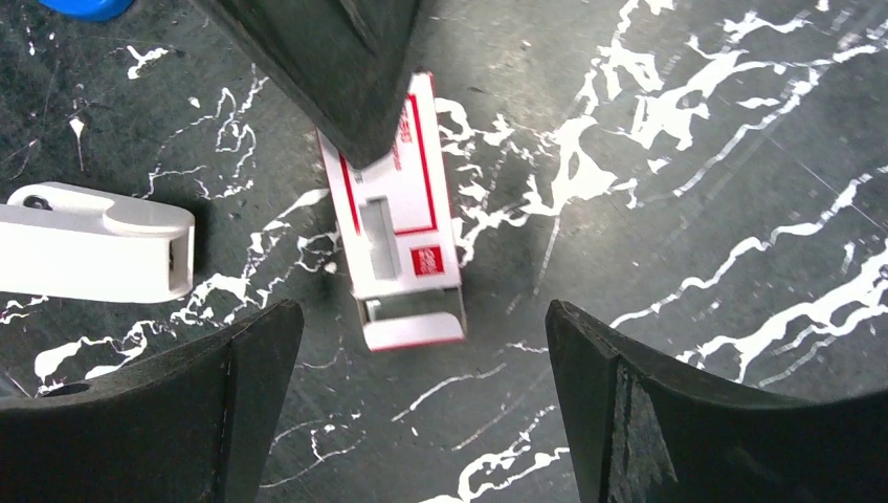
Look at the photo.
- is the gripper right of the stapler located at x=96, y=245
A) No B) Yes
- B)
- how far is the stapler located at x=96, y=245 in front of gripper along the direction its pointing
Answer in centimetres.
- 0.8 cm
